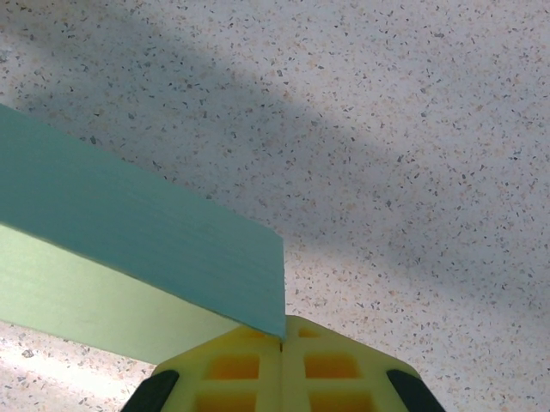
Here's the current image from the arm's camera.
In terms of depth, which comes first from the camera: the surface at [374, 354] or the surface at [273, 110]? -> The surface at [374, 354].
What is the distance between the camera and the surface at [355, 83]? A rough figure will do. -> About 23 cm.
Which is the far one, the surface at [227, 246] or the surface at [441, 148]? -> The surface at [441, 148].
What is the depth value of the surface at [339, 248]? A rough figure will do. -> About 22 cm.
Tell me how far into the scene the surface at [533, 242] sits, measured from the camera. A rough figure will do. -> About 23 cm.
How long would a straight line from the surface at [374, 354] to the surface at [533, 242] be? A rough figure will do. -> About 23 cm.
